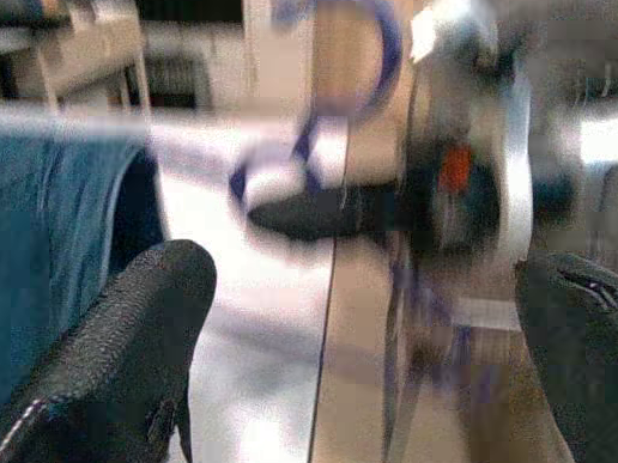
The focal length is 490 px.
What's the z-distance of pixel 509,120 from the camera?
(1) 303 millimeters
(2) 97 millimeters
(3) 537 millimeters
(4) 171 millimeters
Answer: 4
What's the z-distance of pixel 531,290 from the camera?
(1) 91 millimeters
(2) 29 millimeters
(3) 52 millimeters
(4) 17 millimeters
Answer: 1
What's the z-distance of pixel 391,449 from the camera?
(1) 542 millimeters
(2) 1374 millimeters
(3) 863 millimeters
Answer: 3
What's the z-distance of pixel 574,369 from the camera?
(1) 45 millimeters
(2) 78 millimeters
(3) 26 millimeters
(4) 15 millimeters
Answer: 2
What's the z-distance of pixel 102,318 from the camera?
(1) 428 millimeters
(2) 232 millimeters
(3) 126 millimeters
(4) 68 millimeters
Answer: 4
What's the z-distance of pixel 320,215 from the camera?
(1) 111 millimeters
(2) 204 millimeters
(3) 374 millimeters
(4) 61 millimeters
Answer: 2
